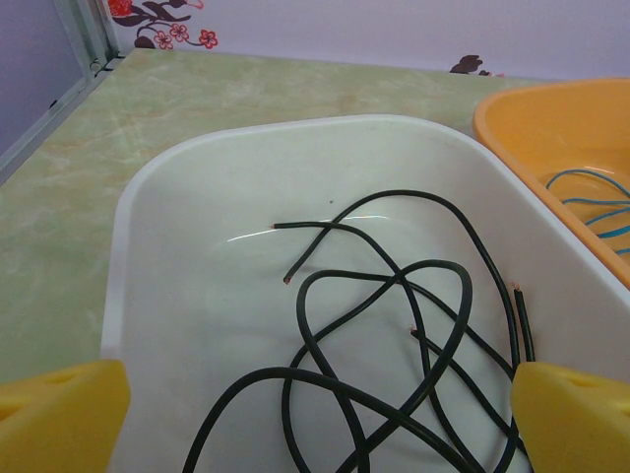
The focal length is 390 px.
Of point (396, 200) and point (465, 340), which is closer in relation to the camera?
point (465, 340)

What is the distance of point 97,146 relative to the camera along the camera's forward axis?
0.28m

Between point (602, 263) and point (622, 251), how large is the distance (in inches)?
4.34

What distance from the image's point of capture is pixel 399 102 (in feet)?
1.11

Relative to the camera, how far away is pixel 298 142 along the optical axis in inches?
7.19

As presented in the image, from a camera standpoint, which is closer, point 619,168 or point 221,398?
point 221,398

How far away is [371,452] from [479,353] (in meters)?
0.07

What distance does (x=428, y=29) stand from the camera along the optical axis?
15.56 inches

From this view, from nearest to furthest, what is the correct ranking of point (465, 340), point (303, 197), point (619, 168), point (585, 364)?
point (585, 364) → point (465, 340) → point (303, 197) → point (619, 168)

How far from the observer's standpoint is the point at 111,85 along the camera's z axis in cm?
33.7

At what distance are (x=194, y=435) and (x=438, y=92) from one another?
33.6 centimetres

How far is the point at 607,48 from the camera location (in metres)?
0.40

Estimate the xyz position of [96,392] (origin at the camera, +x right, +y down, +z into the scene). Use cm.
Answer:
(-4.7, 3.4, 8.2)

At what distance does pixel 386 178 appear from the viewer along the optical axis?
20.2cm

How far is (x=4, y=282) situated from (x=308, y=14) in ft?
1.16

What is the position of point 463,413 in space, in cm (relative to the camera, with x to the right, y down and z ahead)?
(6.1, 7.3, 15.9)

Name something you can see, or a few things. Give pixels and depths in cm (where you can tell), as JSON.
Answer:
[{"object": "orange bin", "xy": [561, 118], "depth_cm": 24.4}, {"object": "blue-green cables", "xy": [591, 202]}, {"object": "black cables", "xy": [420, 325]}, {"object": "white bin", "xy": [187, 207], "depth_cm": 17.1}]

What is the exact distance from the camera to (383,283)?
200 mm
